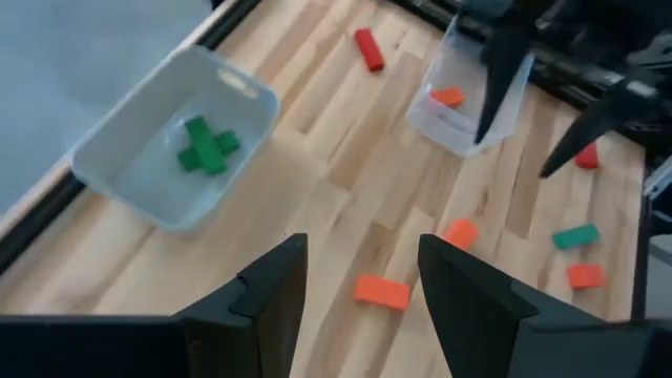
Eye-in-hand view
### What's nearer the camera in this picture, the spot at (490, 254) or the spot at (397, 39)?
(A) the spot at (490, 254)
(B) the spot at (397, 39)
A

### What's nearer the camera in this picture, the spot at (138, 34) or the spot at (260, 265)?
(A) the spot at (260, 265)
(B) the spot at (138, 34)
A

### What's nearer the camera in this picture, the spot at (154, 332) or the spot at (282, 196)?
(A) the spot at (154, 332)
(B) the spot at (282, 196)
A

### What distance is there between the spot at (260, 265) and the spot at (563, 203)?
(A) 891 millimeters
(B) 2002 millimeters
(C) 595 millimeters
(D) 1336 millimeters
C

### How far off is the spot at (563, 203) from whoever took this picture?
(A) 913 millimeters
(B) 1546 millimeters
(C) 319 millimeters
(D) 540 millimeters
D

